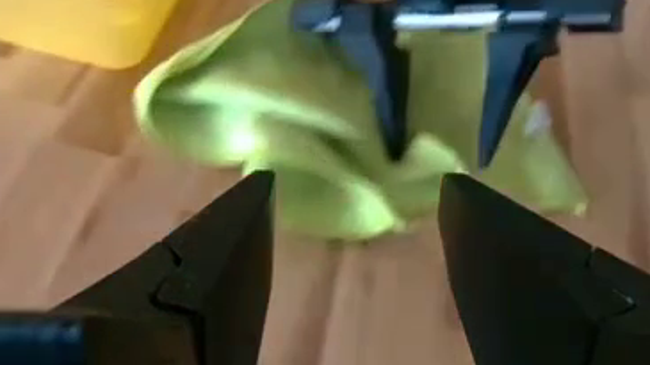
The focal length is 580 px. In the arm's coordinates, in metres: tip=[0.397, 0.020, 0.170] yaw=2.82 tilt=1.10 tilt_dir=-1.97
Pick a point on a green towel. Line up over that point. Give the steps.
Green towel: at (301, 132)
Spot straight below the gripper: below the picture
Gap right in the picture: about 0.002 m
Gap up in the picture: about 0.124 m
Picture right, in the arm's axes = (cos(yaw), sin(yaw)) = (cos(2.82), sin(2.82)) = (-0.949, 0.316)
Picture up, in the arm's axes = (-sin(yaw), cos(yaw)) = (-0.316, -0.949)
Move = gap right * picture right + gap up * picture up = 0.002 * (-0.949, 0.316) + 0.124 * (-0.316, -0.949) = (-0.041, -0.117) m
Target = tip + move = (0.397, 0.020) + (-0.041, -0.117) = (0.356, -0.097) m
Length of the move = sqrt((-0.041)^2 + (-0.117)^2) = 0.124 m
Lined up before the move (within 0.02 m)? 0.124 >= 0.02, so no
